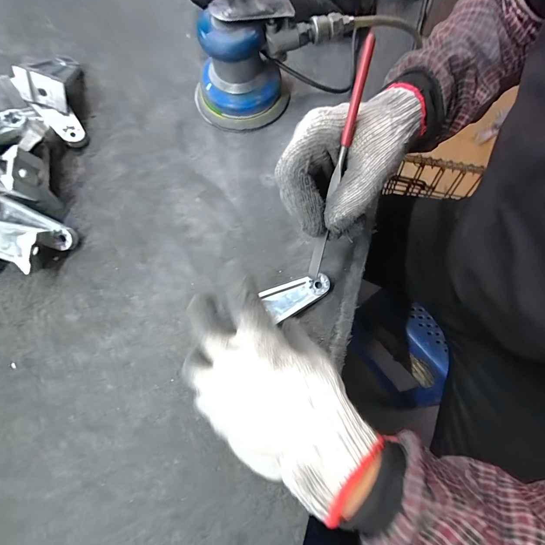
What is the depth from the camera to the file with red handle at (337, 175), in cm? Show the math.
Opposite edges: (371, 30), (310, 288)
Real size parallel to the image plane ≈ 21.1 cm
Size in the image = √((371 - 310)² + (288 - 30)²) = 265 px
Focal length ≈ 300 px
Depth = focal length · real size / size in the image = 300 · 21.1 / 265 = 23.9 cm
